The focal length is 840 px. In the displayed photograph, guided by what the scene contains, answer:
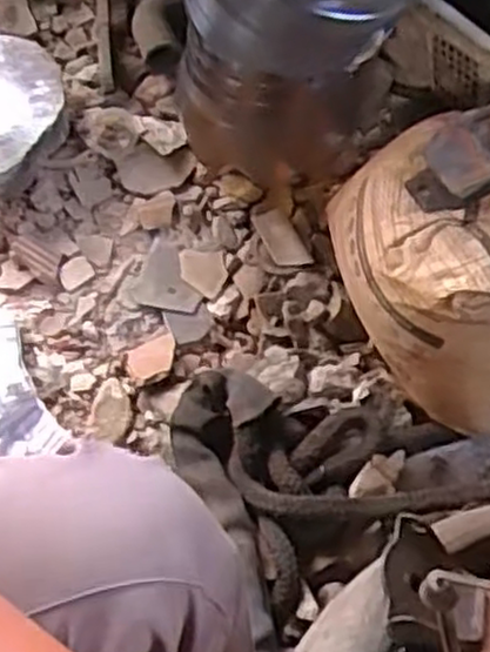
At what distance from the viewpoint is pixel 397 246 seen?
87.9cm

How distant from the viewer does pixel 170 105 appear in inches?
47.74

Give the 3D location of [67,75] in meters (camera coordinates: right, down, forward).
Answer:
(-0.270, -0.382, 1.243)

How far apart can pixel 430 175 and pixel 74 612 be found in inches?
26.09

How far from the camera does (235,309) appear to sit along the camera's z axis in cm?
107.6

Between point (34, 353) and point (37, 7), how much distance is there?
1.945 ft

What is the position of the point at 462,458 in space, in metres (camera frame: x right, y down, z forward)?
(0.246, 0.149, 0.988)

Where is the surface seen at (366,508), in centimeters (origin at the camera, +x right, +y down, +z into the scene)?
(12.4, 18.8, 89.9)

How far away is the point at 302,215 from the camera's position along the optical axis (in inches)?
45.05

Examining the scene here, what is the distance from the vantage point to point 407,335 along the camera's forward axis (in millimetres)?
910

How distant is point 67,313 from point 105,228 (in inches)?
5.45

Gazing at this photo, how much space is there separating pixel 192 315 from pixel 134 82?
1.281ft

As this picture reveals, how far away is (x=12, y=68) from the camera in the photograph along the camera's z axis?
1.130 metres

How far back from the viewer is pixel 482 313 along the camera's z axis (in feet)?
2.780

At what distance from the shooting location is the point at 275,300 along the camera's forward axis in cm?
107.5

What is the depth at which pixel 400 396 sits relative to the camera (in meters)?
1.011

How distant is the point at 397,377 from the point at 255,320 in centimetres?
19.4

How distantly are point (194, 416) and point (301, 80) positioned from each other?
0.406 m
